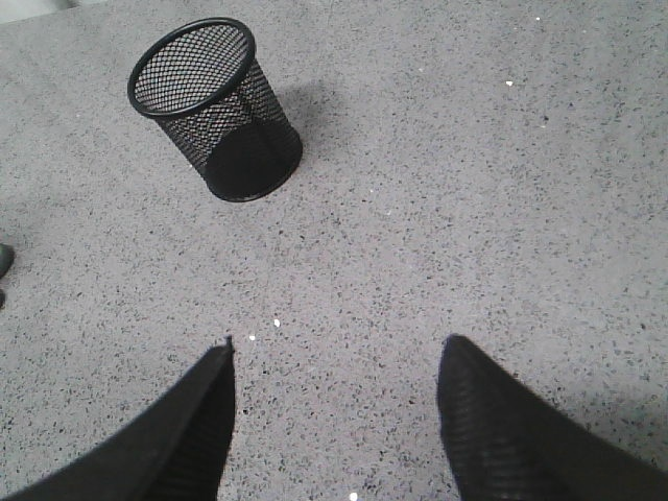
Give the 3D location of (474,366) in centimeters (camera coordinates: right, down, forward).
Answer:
(2.5, 2.4, 9.5)

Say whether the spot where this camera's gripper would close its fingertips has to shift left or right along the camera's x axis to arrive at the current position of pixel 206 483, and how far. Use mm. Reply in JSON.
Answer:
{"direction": "left", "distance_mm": 23}

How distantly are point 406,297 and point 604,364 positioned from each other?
0.352 ft

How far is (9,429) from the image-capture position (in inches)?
13.25

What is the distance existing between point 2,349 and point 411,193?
317mm

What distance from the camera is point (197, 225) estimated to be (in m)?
0.386

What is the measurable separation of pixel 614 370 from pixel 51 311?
1.217 feet

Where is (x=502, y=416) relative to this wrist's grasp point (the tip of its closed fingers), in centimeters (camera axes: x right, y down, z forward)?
(2.5, -0.5, -3.8)

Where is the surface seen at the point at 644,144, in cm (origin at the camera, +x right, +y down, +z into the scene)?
(18.5, -5.8, 31.2)

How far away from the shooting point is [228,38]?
35.0cm

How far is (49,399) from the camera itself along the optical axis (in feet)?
1.116

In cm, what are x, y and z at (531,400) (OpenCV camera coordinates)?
(3.2, 2.6, 8.4)

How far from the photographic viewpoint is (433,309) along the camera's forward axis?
296 millimetres

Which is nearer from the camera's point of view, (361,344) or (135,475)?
(135,475)

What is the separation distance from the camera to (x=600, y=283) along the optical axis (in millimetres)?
276

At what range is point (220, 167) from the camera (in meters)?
0.357

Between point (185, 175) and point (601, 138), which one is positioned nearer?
point (601, 138)

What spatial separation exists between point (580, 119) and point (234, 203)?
248 mm

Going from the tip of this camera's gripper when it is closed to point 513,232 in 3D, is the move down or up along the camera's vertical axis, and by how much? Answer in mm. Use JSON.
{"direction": "up", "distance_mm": 36}

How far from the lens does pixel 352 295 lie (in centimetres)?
31.6

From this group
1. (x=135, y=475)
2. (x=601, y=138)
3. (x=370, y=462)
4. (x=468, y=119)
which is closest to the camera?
(x=135, y=475)

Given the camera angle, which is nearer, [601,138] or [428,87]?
[601,138]

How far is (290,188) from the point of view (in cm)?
37.9

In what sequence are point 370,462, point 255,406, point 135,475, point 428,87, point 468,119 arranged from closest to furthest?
point 135,475 < point 370,462 < point 255,406 < point 468,119 < point 428,87

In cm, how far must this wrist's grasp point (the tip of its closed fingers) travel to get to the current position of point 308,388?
18.4

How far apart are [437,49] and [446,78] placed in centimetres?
3.6

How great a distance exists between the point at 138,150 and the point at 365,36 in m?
0.224
